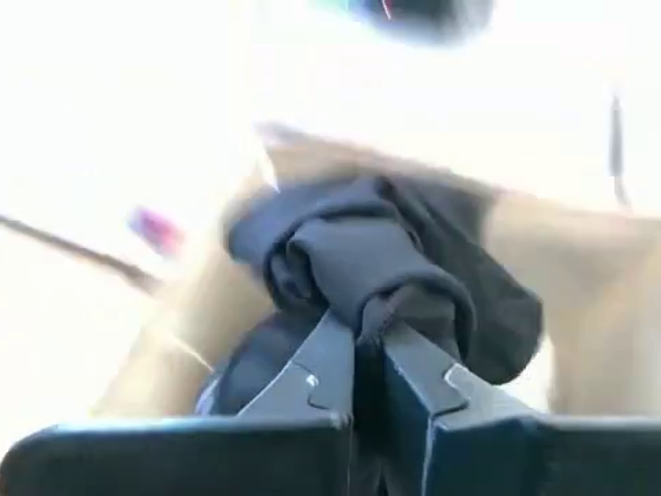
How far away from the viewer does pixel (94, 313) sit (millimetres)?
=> 501 millimetres
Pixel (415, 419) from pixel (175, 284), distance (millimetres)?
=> 232 millimetres
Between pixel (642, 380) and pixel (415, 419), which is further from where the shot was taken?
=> Pixel (642, 380)
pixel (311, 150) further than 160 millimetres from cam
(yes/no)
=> Yes
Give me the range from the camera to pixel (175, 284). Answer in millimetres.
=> 272 millimetres
